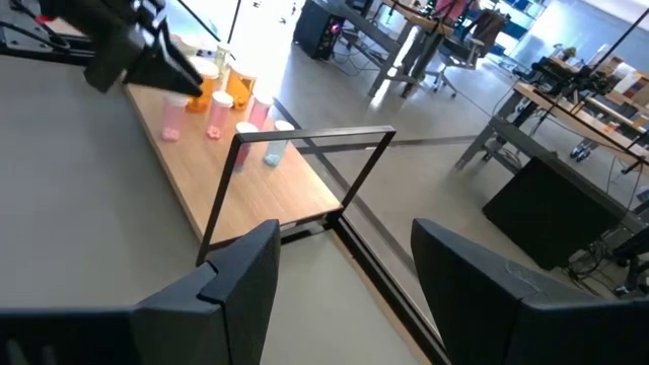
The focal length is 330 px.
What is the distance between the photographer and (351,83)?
11.226ft

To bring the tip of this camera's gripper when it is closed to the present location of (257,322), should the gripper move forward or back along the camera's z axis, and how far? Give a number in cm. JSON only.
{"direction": "back", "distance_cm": 2.9}

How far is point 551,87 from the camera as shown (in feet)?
7.937

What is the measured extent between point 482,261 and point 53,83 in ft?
1.972

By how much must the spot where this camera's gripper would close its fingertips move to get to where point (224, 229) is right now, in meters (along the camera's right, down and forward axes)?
(-0.115, 0.033, 0.241)

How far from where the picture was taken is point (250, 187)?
1.358ft

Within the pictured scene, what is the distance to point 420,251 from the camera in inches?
3.89

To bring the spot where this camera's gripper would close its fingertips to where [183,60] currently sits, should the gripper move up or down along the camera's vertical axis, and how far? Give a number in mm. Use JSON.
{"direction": "up", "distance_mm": 158}

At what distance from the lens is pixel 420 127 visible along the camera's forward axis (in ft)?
10.718

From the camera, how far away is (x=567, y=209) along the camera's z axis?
2054mm

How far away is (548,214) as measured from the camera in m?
2.142

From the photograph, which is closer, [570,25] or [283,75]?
[283,75]

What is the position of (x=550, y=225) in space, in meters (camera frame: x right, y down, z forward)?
(1.481, 0.293, 2.137)

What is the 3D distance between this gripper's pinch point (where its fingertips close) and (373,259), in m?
0.357

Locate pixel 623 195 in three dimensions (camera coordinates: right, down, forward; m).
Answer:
(2.823, 0.138, 3.077)

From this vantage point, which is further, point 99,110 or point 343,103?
point 343,103

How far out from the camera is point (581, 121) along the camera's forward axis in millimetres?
2322

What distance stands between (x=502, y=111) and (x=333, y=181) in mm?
1542

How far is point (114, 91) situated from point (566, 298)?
60.8cm

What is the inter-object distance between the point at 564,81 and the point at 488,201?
3.309ft

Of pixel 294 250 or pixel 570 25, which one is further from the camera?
pixel 570 25

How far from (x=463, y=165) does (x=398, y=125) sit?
0.694 meters

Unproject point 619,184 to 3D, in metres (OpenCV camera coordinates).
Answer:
(2.928, 0.035, 3.235)

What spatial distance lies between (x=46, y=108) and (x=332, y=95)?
2.695 m

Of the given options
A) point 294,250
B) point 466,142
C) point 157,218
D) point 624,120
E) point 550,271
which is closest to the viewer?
point 157,218

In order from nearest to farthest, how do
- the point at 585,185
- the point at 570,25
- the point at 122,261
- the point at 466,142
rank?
the point at 122,261 → the point at 585,185 → the point at 466,142 → the point at 570,25

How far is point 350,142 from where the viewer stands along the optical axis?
2.510 metres
